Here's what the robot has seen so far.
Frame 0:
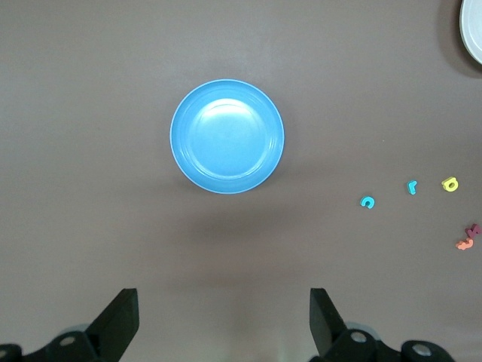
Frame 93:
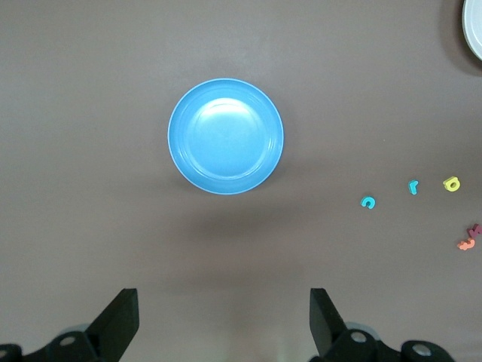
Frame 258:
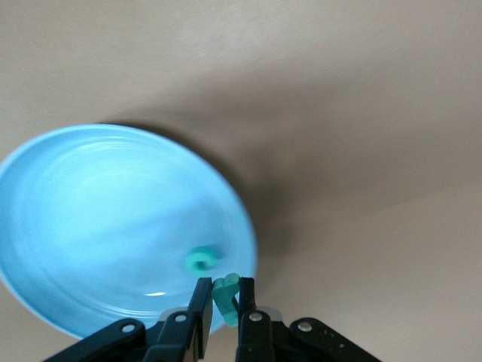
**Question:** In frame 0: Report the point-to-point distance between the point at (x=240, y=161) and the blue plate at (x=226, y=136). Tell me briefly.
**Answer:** Close to 5 cm.

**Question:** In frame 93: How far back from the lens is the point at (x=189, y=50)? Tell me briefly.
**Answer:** 48 cm from the camera.

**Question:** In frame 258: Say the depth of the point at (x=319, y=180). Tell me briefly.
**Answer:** It's 22 cm away.

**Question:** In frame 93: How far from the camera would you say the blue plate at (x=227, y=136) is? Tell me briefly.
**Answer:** It's roughly 52 cm from the lens.

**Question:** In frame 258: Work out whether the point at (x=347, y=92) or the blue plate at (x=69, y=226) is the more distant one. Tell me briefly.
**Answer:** The blue plate at (x=69, y=226) is more distant.

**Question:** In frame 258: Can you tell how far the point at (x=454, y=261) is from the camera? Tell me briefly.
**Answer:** It's roughly 25 cm from the lens.

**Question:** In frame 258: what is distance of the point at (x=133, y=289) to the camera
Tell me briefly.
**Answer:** Depth: 25 cm.

